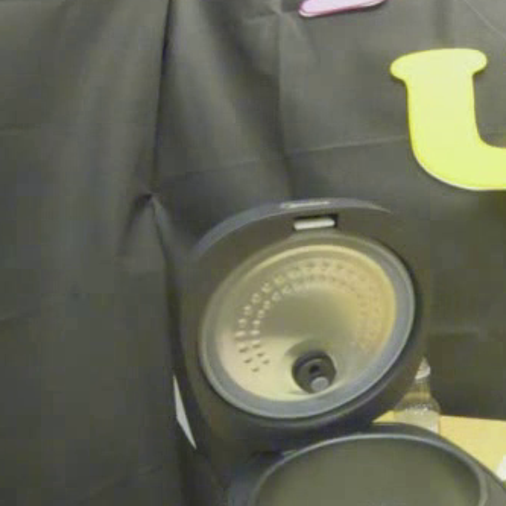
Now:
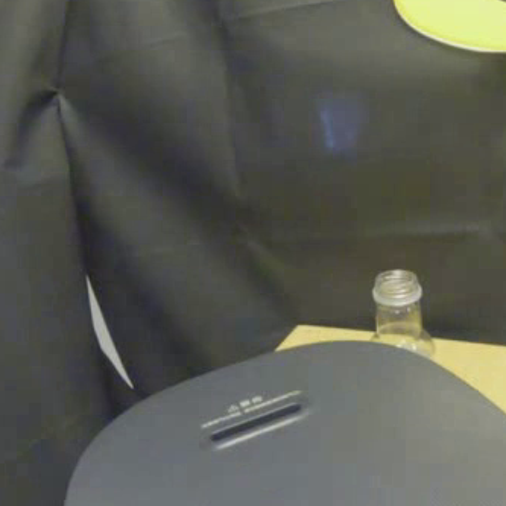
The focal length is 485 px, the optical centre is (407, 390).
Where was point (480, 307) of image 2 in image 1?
[479, 392]
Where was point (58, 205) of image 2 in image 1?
[152, 289]
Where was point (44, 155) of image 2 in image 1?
[146, 250]
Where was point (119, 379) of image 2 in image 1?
[186, 439]
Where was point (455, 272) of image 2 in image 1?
[460, 363]
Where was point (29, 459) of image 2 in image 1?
[105, 488]
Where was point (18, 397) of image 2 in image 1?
[105, 436]
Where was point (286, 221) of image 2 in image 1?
hidden
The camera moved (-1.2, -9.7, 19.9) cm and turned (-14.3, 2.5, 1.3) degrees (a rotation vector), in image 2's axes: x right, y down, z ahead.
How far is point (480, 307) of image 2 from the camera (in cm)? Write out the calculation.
Match in image 1: (479, 392)
Lens distortion: too large to triangulate
Depth ≈ 65.0 cm
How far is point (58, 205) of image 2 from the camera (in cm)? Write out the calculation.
Match in image 1: (152, 289)
Lens distortion: too large to triangulate
Depth ≈ 56.1 cm
